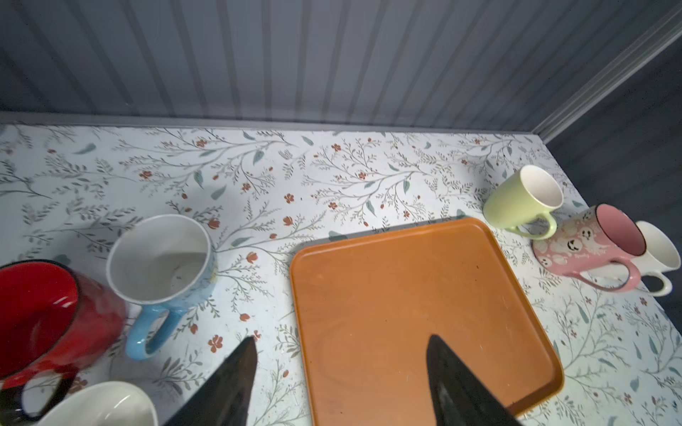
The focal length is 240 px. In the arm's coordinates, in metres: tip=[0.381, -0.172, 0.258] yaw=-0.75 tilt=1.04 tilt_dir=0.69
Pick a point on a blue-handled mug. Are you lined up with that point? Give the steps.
Blue-handled mug: at (163, 258)
Going straight down, the gripper lands at: (297, 362)
Error right in the image ≈ -0.166 m
Error up in the image ≈ 0.096 m
Image right, in the arm's axes = (cos(yaw), sin(yaw)) = (cos(-0.75), sin(-0.75)) = (0.732, -0.682)
Image up, in the arm's axes = (-sin(yaw), cos(yaw)) = (0.682, 0.732)
Move = error right × image right + error up × image up = -0.166 × (0.732, -0.682) + 0.096 × (0.682, 0.732) = (-0.056, 0.183) m
New position = tip + move = (0.381, -0.172) + (-0.056, 0.183) = (0.325, 0.011) m
Distance to move = √((-0.056)² + 0.183²) = 0.191 m
Lined up (within 0.02 m)? 0.191 ≥ 0.02, so no
